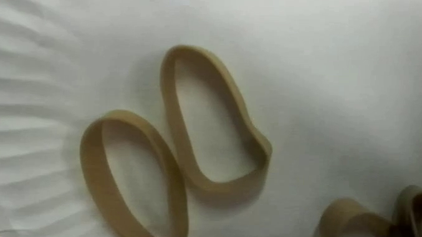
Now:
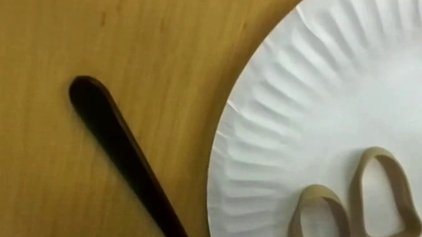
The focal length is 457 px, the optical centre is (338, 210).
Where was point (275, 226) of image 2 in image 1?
[69, 174]
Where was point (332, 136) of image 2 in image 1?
[120, 33]
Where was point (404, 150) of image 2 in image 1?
[228, 46]
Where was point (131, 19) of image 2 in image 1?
out of view
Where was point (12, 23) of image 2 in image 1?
out of view
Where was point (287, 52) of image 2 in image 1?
out of view
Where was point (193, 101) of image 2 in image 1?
out of view
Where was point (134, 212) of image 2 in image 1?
out of view
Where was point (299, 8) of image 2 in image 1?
out of view
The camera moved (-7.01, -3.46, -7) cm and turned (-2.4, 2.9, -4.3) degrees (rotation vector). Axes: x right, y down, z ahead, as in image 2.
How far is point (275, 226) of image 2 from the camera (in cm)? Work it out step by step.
In image 1: (69, 174)
Lens distortion: small
Corrected for the turn = (69, 174) rotated by (2.4, -2.9, 4.3) degrees = (40, 131)
Parallax in x = 40 − 275 = -235 px
Pixels from centre = 40 − 338 = -298 px
Depth = (focal length × move right − pixels from centre × move ahead) / parallax = (457 × (-7.01) − (-298) × (-7)) / (-235) = (-3203.57 − 2086) / (-235) = -5289.57 / (-235) = 22.5 cm
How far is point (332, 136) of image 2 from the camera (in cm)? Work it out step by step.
In image 1: (120, 33)
Lens distortion: small
Corrected for the turn = (120, 33) rotated by (2.4, -2.9, 4.3) degrees = (102, -12)
Parallax in x = 102 − 332 = -230 px
Pixels from centre = 102 − 338 = -236 px
Depth = (focal length × move right − pixels from centre × move ahead) / parallax = (457 × (-7.01) − (-236) × (-7)) / (-230) = (-3203.57 − 1652) / (-230) = -4855.57 / (-230) = 21.1 cm
